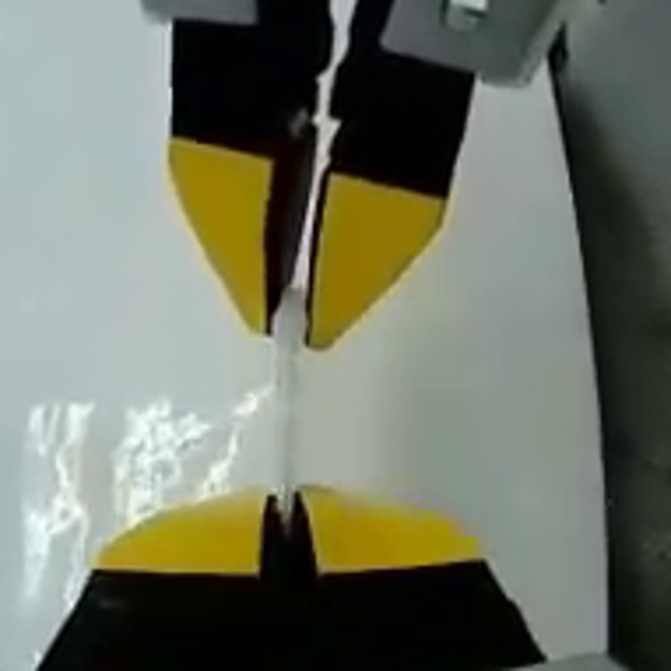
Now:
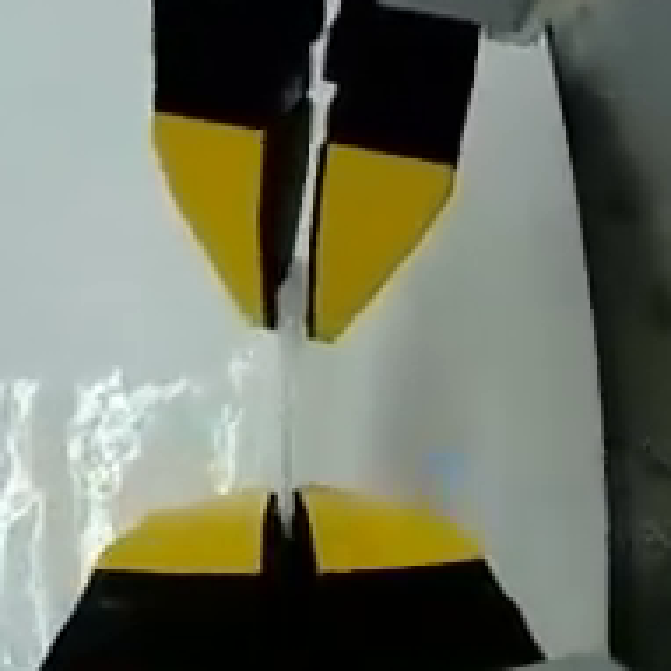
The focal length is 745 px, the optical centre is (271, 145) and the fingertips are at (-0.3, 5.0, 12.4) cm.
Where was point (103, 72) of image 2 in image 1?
[122, 106]
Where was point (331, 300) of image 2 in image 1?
[328, 314]
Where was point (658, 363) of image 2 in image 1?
[653, 366]
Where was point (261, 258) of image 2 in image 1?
[265, 274]
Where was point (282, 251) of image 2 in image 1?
[285, 269]
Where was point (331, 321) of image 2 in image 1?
[327, 332]
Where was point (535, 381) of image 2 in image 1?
[534, 385]
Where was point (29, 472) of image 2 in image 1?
[76, 489]
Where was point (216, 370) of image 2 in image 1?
[239, 391]
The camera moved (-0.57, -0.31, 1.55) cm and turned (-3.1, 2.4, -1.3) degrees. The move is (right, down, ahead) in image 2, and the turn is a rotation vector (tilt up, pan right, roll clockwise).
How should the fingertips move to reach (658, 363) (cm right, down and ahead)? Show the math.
Same point in image 1: (653, 366)
Lens distortion: large, but it mostly cancels out here
Corrected for the turn = (653, 366) rotated by (3.1, -2.4, 1.3) degrees = (605, 327)
Disparity in x = 605 - 658 = -53 px
Pixels from centre = 605 - 271 = 334 px
Depth = (focal length * move right - pixels from centre * move ahead) / disparity = (745 * (-0.57) - 334 * 1.55) / (-53) = (-424.65 - 517.7) / (-53) = -942.35 / (-53) = 17.8 cm
Right of the camera ~ 10.6 cm
Down from the camera ~ 6.0 cm
From the fingertips = (right, down, depth) - fingertips = (10.6, 6.0, 17.8) - (-0.3, 5.0, 12.4) = (10.9, 1.0, 5.4) cm
Is that point where the fingertips would close? no
